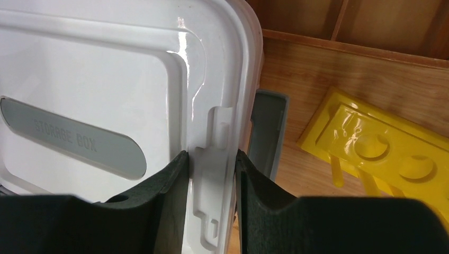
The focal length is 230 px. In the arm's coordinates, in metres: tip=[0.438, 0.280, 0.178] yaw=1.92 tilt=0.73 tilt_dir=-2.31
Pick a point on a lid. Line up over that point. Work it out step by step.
Lid: at (129, 73)
Spot straight below the gripper: (213, 155)
Offset right in the picture ~ -0.049 m
Offset up in the picture ~ 0.052 m
Picture right, in the arm's axes = (cos(yaw), sin(yaw)) = (cos(1.92), sin(1.92)) = (-0.342, 0.940)
Picture up, in the arm's axes = (-sin(yaw), cos(yaw)) = (-0.940, -0.342)
Move = offset right * picture right + offset up * picture up = -0.049 * (-0.342, 0.940) + 0.052 * (-0.940, -0.342) = (-0.032, -0.064) m
Target = tip + move = (0.438, 0.280) + (-0.032, -0.064) = (0.406, 0.216) m
Length of the move = sqrt((-0.032)**2 + (-0.064)**2) = 0.072 m
Lined up already (within 0.02 m)? 0.072 >= 0.02, so no
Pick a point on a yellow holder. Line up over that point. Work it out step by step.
Yellow holder: at (373, 145)
Spot straight below the gripper: (213, 155)
Offset right in the picture ~ 0.101 m
Offset up in the picture ~ 0.000 m
Picture right, in the arm's axes = (cos(yaw), sin(yaw)) = (cos(1.92), sin(1.92)) = (-0.342, 0.940)
Picture up, in the arm's axes = (-sin(yaw), cos(yaw)) = (-0.940, -0.342)
Move = offset right * picture right + offset up * picture up = 0.101 * (-0.342, 0.940) + 0.000 * (-0.940, -0.342) = (-0.035, 0.095) m
Target = tip + move = (0.438, 0.280) + (-0.035, 0.095) = (0.403, 0.375) m
Length of the move = sqrt((-0.035)**2 + 0.095**2) = 0.101 m
Lined up already (within 0.02 m)? 0.101 >= 0.02, so no
